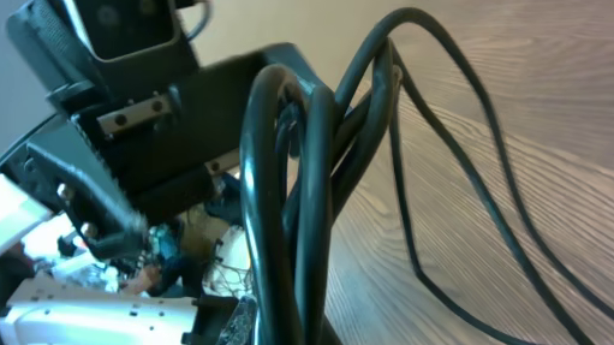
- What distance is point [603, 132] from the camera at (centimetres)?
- I'd say 34.7 centimetres.
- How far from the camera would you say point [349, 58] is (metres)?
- Estimated at 0.962 metres.
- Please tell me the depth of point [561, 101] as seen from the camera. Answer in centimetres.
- Approximately 40.3 centimetres.
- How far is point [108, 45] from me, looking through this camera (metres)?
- The depth is 0.171 metres.
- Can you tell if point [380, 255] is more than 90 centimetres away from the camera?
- No.
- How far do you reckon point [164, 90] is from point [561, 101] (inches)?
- Close to 15.4 inches.
